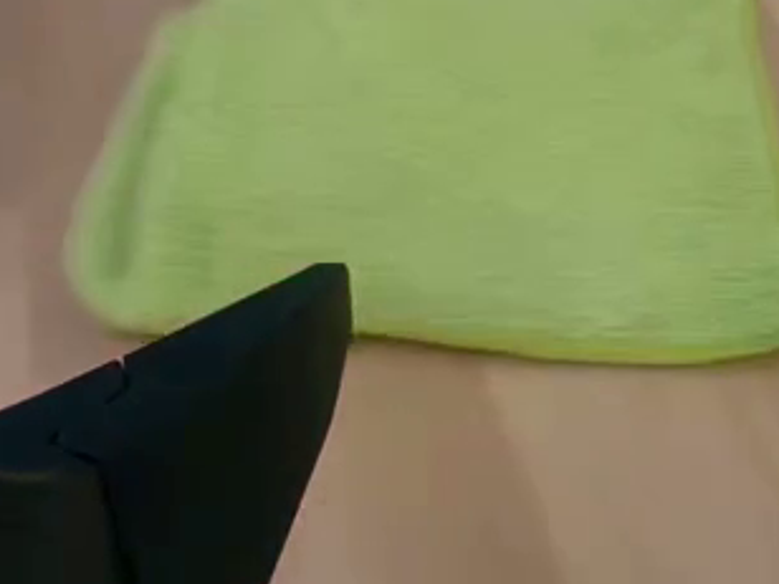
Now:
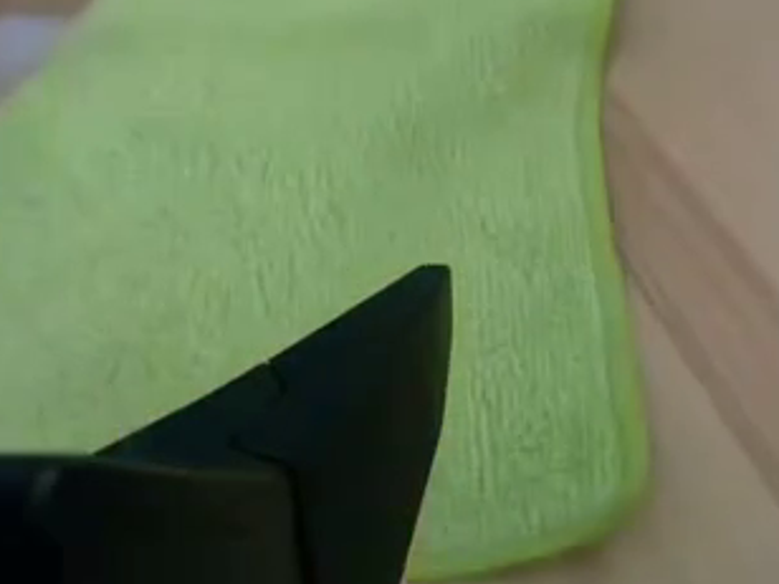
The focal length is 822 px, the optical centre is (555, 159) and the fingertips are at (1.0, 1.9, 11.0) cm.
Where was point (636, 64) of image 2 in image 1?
out of view
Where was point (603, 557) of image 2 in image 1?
out of view
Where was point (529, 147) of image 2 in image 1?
[707, 46]
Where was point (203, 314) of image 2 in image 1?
[460, 149]
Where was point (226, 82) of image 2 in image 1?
out of view
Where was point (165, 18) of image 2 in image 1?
out of view
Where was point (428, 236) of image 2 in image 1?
[633, 109]
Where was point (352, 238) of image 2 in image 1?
[574, 101]
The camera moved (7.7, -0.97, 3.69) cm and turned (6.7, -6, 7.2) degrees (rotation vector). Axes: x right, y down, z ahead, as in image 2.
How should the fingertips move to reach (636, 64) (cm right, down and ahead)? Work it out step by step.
Same point in image 1: out of view, so can't triangulate
Estimated depth ≈ 24.3 cm
Right of the camera = (x − centre x) × depth / focal length = (636 − 555) × 24.3 / 822 = 2.4 cm
Down from the camera = (y − centre y) × depth / focal length = (64 − 159) × 24.3 / 822 = -2.8 cm
Offset = (right, down, depth) − fingertips = (2.4, -2.8, 24.3) − (1.0, 1.9, 11.0) = (1.4, -4.7, 13.3) cm
If I closed now, would that point be between the fingertips? no
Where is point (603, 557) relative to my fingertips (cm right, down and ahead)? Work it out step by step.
Same point in image 1: out of view, so can't triangulate
Estimated depth ≈ 15.0 cm
Right of the camera = (x − centre x) × depth / focal length = (603 − 555) × 15.0 / 822 = 0.9 cm
Down from the camera = (y − centre y) × depth / focal length = (557 − 159) × 15.0 / 822 = 7.3 cm
Offset = (right, down, depth) − fingertips = (0.9, 7.3, 15.0) − (1.0, 1.9, 11.0) = (-0.1, 5.4, 4.0) cm
If I closed now, would that point be between the fingertips? no
